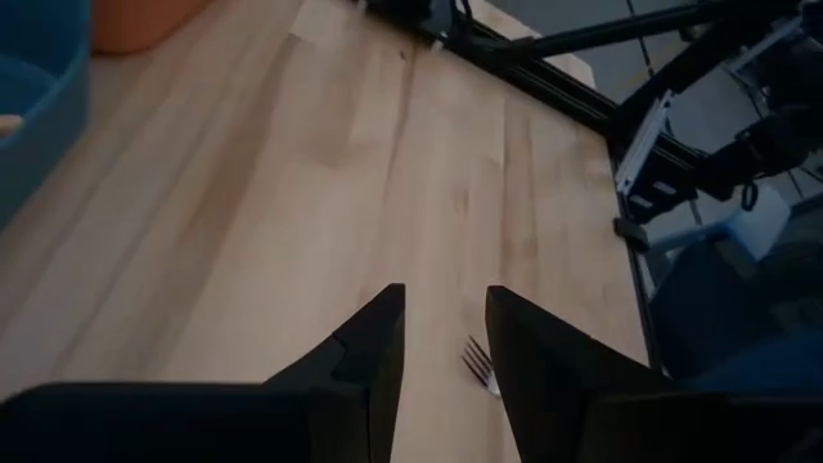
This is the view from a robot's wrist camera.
**I need to center on the orange bin seen at (135,23). Shift left or right? Format: JSON**
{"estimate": "left"}

**The blue bin seen at (44,25) on the left side of the tool? Format: JSON**
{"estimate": true}

**Which side would I find the dark fork seen at (476,358) on relative to my fingers, left or right? Format: JSON**
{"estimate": "right"}

